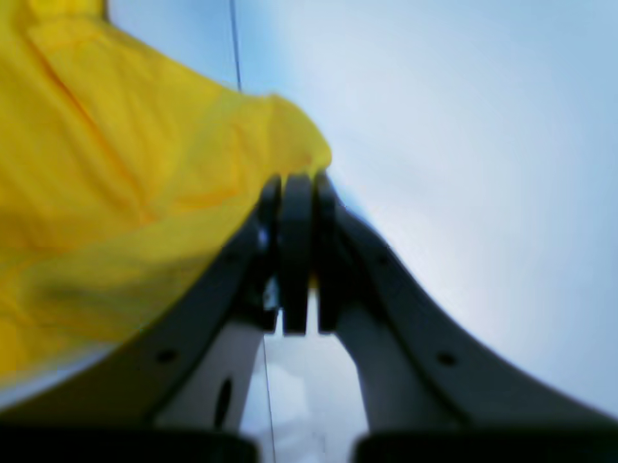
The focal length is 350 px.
the surface at (467, 397) camera depth:
5.0 cm
the surface at (613, 139) distance to camera:
21.8 cm
the surface at (406, 29) z-depth:
22.0 cm
depth reading for the surface at (420, 319):
6.6 cm
camera range to the surface at (441, 144):
22.5 cm
the surface at (330, 83) range from camera:
22.5 cm
the surface at (17, 35) distance from viewpoint:
19.3 cm
